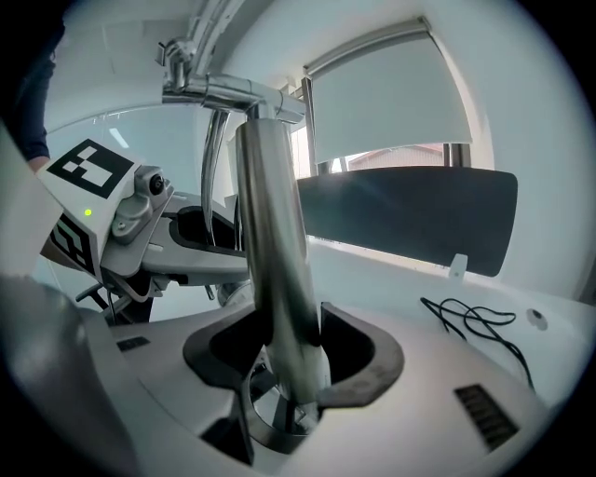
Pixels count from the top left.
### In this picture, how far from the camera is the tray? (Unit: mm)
tray not found

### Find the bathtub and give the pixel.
bathtub not found

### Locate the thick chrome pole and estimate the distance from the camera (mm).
(x=271, y=252), 65 mm

